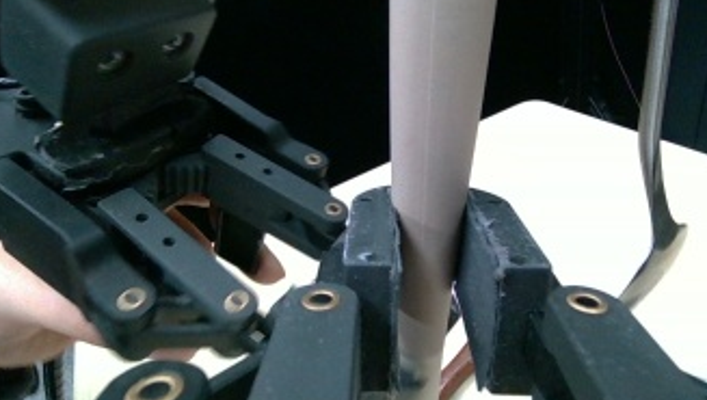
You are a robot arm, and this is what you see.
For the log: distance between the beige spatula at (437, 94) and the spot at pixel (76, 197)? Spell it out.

Five inches.

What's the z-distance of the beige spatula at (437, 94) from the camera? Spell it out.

Three inches.

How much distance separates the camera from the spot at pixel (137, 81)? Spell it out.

Six inches.

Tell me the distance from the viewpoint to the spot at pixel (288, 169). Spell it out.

Seven inches.

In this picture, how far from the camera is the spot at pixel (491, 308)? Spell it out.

Three inches.

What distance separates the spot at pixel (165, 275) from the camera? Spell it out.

Five inches.

